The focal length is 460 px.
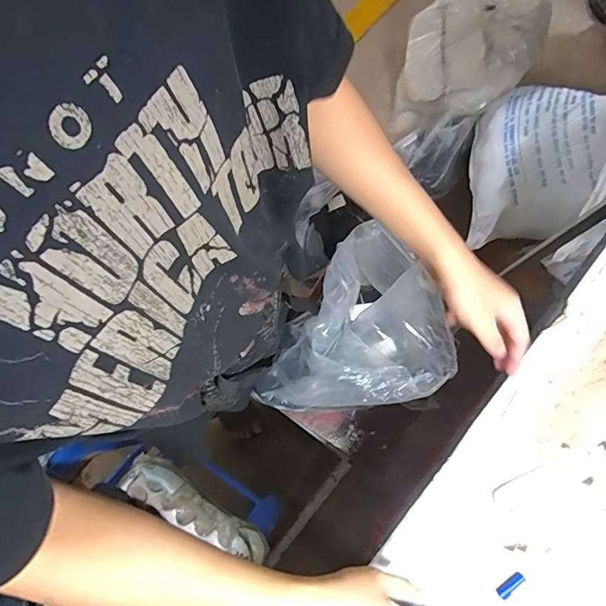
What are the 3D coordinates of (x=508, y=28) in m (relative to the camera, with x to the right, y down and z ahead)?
(0.595, -0.794, 1.335)

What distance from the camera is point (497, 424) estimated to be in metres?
0.554

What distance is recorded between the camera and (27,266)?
21.8 centimetres

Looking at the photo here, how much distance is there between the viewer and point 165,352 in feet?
1.058

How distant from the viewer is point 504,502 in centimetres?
53.2

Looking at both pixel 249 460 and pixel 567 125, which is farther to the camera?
pixel 249 460

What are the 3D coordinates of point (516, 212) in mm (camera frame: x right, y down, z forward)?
(582, -247, 1260)

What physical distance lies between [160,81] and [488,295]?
1.173ft

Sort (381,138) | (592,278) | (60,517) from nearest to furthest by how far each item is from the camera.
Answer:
(60,517)
(381,138)
(592,278)

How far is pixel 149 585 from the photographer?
0.347m

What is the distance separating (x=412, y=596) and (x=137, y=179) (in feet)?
1.690

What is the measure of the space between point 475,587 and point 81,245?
21.20 inches

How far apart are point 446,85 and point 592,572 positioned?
50.34 inches

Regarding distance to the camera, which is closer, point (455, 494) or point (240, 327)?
point (240, 327)

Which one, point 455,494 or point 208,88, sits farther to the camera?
point 455,494

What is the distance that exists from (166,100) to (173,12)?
0.134 ft

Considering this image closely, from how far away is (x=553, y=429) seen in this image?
1.819 feet

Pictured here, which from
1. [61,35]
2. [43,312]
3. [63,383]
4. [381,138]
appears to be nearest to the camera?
[61,35]

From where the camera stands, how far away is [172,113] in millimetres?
247

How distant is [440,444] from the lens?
122.2 centimetres

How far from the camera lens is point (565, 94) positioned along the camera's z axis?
4.350 feet

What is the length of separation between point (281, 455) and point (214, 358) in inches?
46.96

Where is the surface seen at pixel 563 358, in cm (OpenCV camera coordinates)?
(32.5, 6.9, 57.6)
